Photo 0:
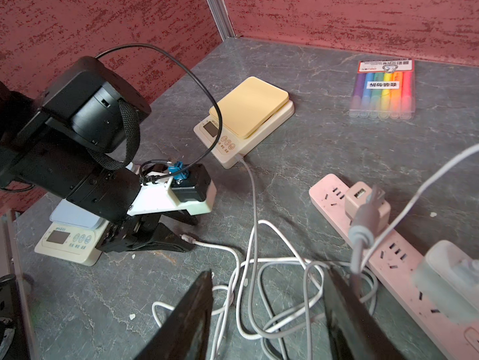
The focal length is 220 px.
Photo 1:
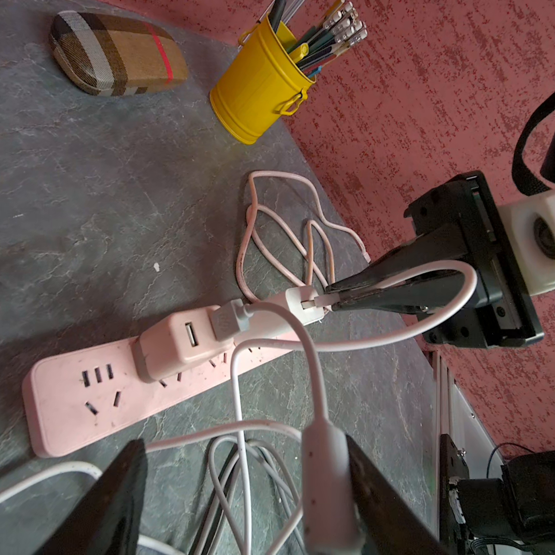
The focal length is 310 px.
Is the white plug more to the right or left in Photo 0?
Right
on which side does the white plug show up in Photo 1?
Left
